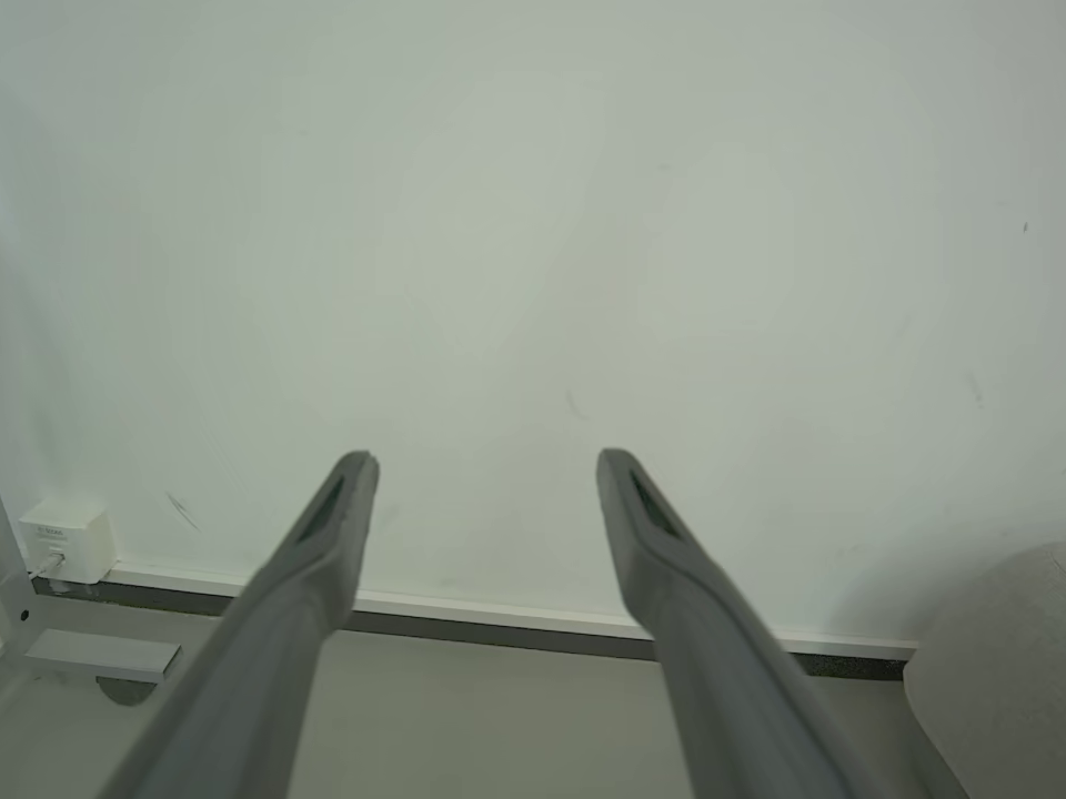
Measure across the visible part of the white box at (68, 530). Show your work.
Real size ≈ 10.4 cm
Edges: (68, 501), (68, 580)
Size in the image = 580 - 501 = 79 px
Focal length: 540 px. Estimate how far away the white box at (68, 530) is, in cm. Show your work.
Depth = focal length × real size / size in the image = 540 × 10.4 / 79 = 71.1 cm
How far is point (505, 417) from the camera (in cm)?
61.1
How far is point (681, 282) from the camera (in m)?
0.538
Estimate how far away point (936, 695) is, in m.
0.546
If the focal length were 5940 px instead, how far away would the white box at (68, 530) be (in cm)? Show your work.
Depth = focal length × real size / size in the image = 5940 × 10.4 / 79 = 782.0 cm
